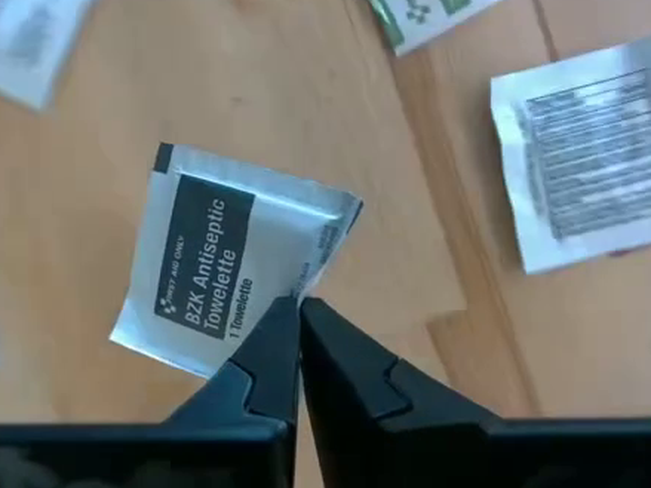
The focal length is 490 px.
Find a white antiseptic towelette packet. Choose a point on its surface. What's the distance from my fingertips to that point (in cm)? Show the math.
Where the fingertips would meet: pixel (310, 323), depth ≈ 10.9 cm
White antiseptic towelette packet: pixel (607, 168), depth ≈ 13.6 cm
Ahead = object depth - fingertip depth = 13.6 - 10.9 = 2.7 cm
Right of the fingertips ≈ 8.8 cm
Down from the fingertips ≈ -3.9 cm
Distance = √(ahead² + right² + down²) = √(2.7² + 8.8² + (-3.9)²) = 10.0 cm
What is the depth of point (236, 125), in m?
0.143
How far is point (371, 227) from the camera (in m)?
0.144
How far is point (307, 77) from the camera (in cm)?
14.0
